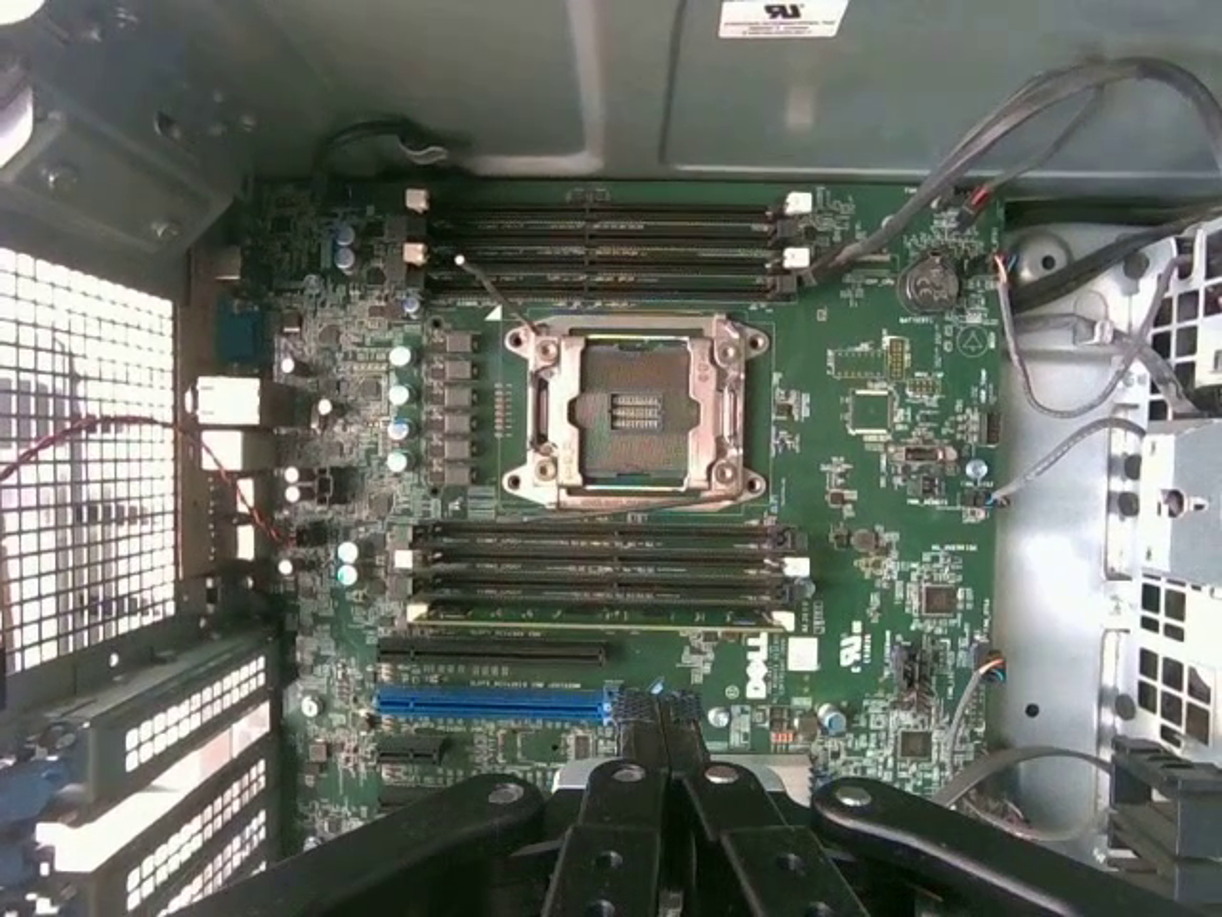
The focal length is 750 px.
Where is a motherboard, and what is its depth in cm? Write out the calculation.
Position in the image: (600, 457)
Edges: (275, 513), (989, 489)
Size in pixels = sqrt((989 - 275)**2 + (513 - 489)**2) = 714 px
Actual size ~ 28.5 cm
Distance = focal length * actual size / size in pixels = 750 * 28.5 / 714 = 29.9 cm
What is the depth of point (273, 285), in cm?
30.2
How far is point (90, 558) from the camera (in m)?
0.23
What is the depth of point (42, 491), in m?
0.20
